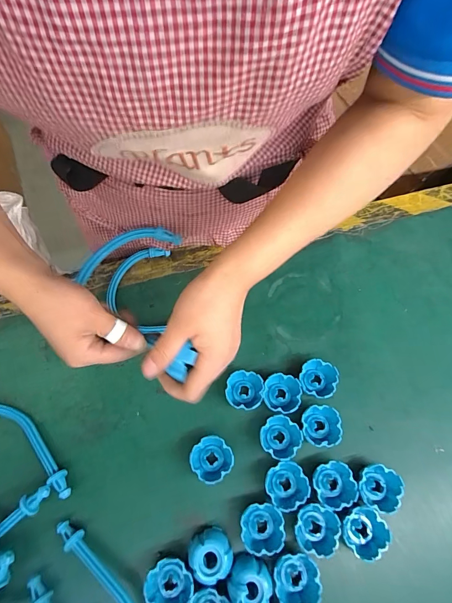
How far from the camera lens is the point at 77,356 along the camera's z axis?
0.940 ft

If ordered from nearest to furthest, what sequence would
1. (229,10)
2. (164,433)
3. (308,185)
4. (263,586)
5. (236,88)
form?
(229,10) → (236,88) → (308,185) → (263,586) → (164,433)

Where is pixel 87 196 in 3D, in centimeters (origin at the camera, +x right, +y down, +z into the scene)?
(-17.3, -13.1, 41.6)

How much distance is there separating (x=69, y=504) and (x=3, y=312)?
0.929ft

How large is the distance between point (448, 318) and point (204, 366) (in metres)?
0.419

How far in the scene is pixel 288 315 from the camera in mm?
497

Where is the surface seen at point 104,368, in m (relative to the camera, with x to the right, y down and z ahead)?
(-0.166, 0.091, 0.457)

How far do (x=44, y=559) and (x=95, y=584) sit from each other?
0.206 ft

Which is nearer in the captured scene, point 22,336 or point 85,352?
point 85,352

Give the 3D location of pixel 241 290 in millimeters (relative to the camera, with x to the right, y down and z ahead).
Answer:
(14, -9, 289)

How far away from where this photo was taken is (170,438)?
0.432 metres

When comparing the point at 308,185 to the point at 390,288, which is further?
the point at 390,288

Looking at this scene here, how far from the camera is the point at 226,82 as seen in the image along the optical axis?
174 millimetres

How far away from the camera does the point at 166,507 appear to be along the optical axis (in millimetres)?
398

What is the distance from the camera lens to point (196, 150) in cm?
23.5

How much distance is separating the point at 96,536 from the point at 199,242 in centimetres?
37.8

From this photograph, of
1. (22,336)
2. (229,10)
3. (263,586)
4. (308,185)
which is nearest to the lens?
(229,10)

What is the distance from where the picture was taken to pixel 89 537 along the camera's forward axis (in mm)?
378

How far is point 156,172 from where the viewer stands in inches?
11.81

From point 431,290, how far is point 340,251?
15.1 centimetres

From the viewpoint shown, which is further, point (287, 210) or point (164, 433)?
point (164, 433)

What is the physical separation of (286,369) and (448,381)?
0.232m

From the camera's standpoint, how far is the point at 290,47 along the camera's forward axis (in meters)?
0.160
